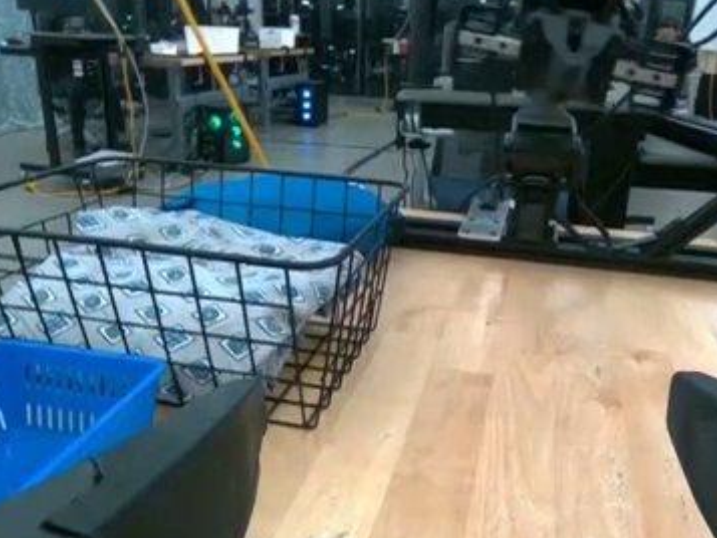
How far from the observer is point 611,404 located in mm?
449

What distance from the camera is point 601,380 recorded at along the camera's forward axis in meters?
0.480

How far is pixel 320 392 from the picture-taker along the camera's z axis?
45.1cm

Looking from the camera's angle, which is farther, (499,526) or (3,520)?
(499,526)

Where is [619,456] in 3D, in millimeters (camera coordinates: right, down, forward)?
(163, 117, 391)

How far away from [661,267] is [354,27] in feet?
15.235

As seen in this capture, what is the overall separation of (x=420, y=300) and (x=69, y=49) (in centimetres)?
387.5

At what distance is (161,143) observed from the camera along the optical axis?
14.705ft

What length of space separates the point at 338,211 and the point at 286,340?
7.04 inches

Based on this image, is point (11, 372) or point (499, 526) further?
point (11, 372)

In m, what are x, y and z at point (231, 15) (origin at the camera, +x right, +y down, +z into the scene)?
(-0.913, -1.861, 4.879)

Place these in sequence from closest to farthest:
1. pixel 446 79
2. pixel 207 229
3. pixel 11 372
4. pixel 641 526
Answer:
pixel 641 526, pixel 11 372, pixel 207 229, pixel 446 79

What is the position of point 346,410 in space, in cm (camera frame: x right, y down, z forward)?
(-0.7, 9.6, 44.2)

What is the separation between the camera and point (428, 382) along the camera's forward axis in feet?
1.566

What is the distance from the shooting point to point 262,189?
60.4cm

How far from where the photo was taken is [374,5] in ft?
16.034

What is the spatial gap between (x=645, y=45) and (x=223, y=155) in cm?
441.8

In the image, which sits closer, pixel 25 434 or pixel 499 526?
pixel 499 526

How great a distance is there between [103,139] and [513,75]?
4.391 metres

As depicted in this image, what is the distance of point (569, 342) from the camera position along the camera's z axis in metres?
0.543

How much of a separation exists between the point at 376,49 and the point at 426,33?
13.014 feet

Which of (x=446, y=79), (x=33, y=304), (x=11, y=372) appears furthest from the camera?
(x=446, y=79)

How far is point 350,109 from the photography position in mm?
5214
